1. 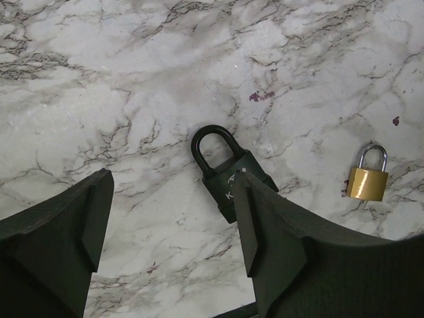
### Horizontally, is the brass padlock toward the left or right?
right

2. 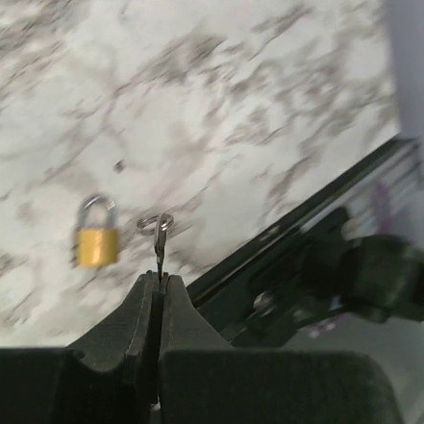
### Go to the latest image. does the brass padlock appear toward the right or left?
left

